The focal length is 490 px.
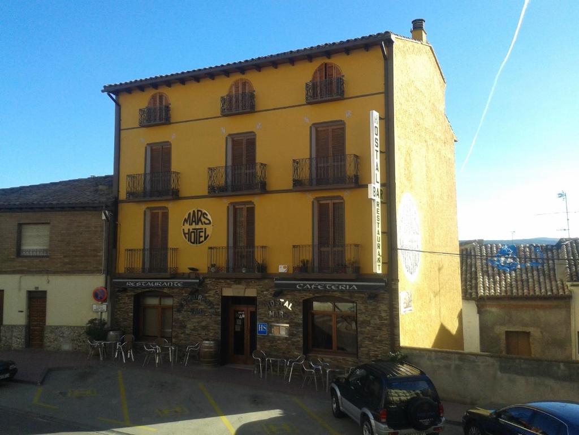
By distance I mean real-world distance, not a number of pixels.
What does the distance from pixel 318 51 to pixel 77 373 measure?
14037 millimetres

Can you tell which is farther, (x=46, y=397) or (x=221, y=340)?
(x=221, y=340)

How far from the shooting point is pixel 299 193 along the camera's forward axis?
17.6 metres

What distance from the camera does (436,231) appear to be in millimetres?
21125

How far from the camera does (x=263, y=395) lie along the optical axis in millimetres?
14922

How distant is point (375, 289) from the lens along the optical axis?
617 inches

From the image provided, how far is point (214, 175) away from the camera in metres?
19.2

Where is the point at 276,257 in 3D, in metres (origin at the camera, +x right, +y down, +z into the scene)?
(-0.46, 1.46, 17.94)

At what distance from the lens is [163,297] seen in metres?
20.1

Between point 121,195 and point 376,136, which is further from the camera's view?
point 121,195

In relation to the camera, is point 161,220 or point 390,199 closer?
point 390,199

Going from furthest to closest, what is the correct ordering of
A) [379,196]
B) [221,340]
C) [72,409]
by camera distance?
[221,340]
[379,196]
[72,409]

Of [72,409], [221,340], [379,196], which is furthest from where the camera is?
[221,340]

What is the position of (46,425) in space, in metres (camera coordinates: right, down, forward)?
(-5.96, 5.08, 12.05)

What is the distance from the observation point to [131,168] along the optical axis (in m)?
20.9

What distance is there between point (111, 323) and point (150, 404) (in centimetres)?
751

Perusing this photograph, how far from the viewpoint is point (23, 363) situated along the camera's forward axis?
18.1m

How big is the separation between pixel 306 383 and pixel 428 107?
12194 mm

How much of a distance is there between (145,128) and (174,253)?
5509 millimetres

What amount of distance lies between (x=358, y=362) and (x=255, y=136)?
902cm

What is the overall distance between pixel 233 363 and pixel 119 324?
5225 millimetres

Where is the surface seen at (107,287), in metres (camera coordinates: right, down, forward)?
(-7.55, 2.89, 20.33)

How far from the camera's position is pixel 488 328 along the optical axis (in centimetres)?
2128
